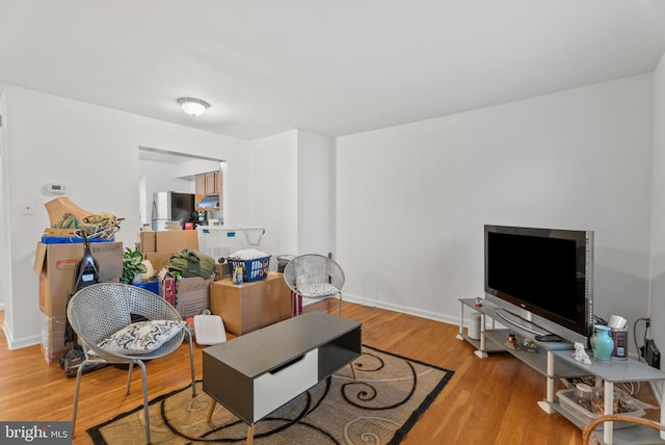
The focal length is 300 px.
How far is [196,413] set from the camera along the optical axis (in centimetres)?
183

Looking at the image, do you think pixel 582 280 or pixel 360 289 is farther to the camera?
pixel 360 289

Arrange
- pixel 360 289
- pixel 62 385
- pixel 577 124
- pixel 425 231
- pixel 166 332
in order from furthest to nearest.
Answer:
1. pixel 360 289
2. pixel 425 231
3. pixel 577 124
4. pixel 62 385
5. pixel 166 332

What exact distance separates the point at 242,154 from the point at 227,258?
6.27 ft

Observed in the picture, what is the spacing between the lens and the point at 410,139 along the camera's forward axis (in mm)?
3705

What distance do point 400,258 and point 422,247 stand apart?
34 cm

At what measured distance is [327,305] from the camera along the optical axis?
4.20m

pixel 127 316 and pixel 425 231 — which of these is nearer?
pixel 127 316

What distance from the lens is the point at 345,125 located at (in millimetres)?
3873

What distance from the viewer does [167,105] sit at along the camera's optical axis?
316cm

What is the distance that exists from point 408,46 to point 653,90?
205 cm

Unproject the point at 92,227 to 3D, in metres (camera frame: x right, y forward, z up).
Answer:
(-2.08, 2.58, -0.04)

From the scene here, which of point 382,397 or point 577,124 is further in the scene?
point 577,124

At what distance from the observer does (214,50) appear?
6.91 feet

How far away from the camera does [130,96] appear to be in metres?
2.91

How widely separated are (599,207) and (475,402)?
199 centimetres

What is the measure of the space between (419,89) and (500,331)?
2325mm

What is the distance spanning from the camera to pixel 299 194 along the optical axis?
13.4 ft

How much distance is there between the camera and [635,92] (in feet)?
7.97

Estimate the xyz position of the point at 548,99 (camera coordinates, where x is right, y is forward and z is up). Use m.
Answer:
(2.03, 2.81, 1.16)

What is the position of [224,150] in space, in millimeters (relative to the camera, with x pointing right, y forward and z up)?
(-1588, 4398, 1066)

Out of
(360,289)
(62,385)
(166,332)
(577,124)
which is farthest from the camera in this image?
(360,289)

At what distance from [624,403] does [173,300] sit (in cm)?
358
